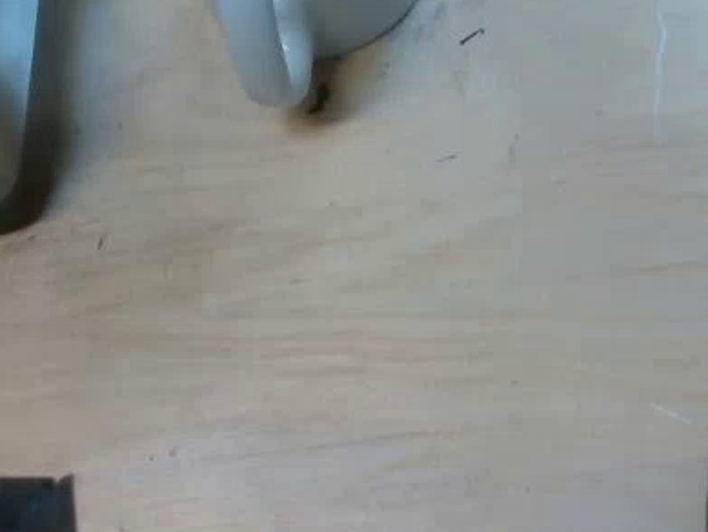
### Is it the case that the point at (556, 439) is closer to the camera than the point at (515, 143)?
yes

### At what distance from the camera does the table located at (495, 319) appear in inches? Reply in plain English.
Approximately 12.6 inches.

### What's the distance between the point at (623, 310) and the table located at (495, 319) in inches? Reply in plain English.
It's about 1.4 inches.

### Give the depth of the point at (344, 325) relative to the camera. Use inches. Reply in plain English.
12.9 inches, roughly.

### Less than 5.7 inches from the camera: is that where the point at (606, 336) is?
no

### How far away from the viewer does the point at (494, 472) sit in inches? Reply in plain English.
The camera is 11.6 inches from the point at (494, 472).

